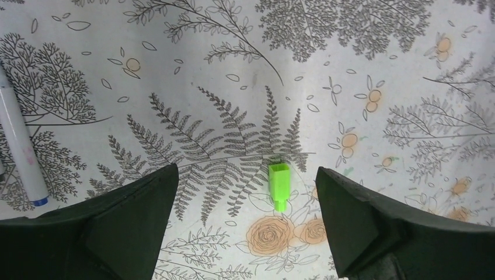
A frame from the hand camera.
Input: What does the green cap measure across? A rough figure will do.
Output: Best guess: 15 millimeters.
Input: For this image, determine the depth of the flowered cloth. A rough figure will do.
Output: It's 157 millimeters away.
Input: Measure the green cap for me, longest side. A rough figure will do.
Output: About 37 millimeters.
